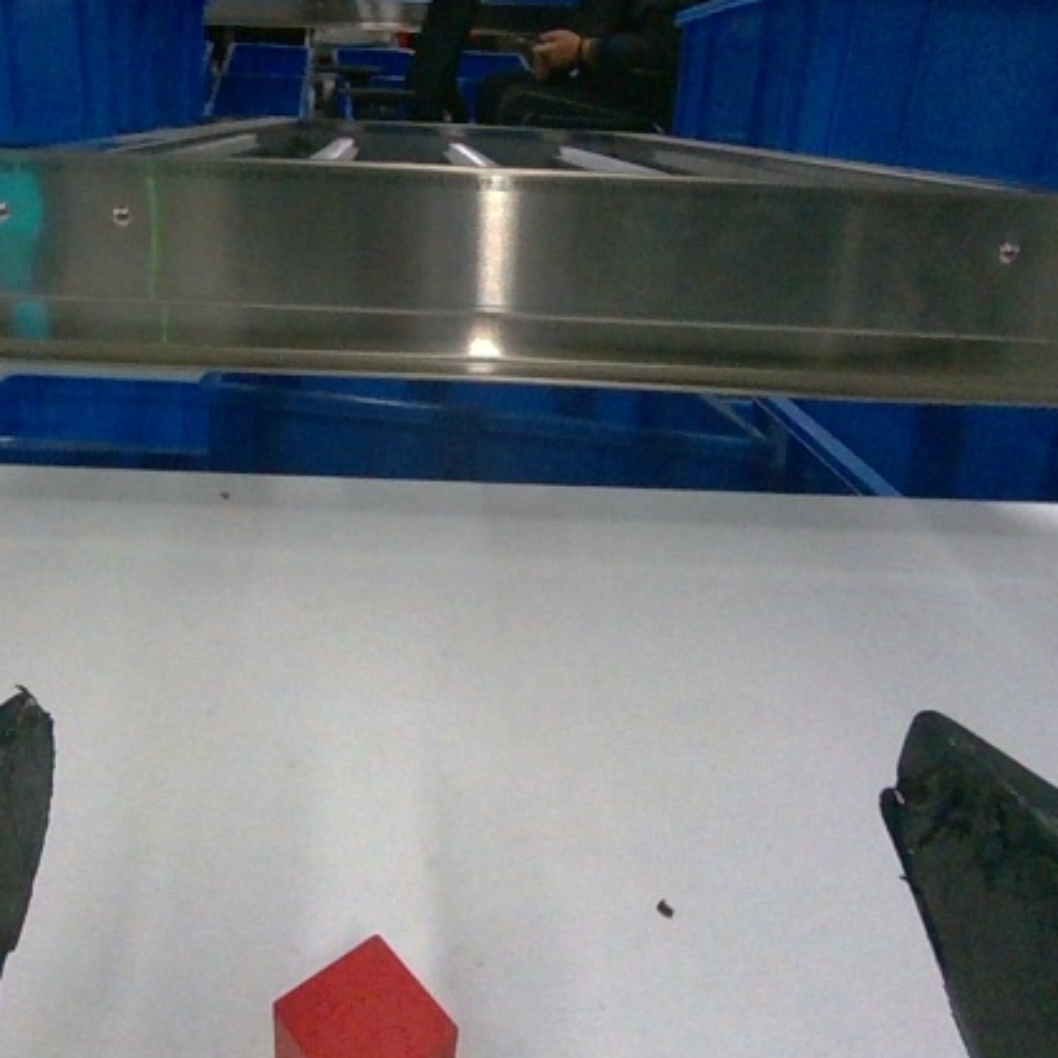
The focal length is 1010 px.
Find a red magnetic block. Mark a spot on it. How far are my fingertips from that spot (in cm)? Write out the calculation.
Where the fingertips would meet: at (469, 736), depth ≈ 10.1 cm
Red magnetic block: at (366, 1016), depth ≈ 25.0 cm
Ahead = object depth − fingertip depth = 25.0 − 10.1 = 14.9 cm
Right of the fingertips ≈ -1.2 cm
Down from the fingertips ≈ 10.4 cm
Distance = √(ahead² + right² + down²) = √(14.9² + (-1.2)² + 10.4²) = 18.2 cm
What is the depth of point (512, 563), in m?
0.504
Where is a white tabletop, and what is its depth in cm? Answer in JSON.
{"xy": [563, 661], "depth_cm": 44.1}
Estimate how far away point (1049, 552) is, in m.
0.535
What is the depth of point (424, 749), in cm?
39.2
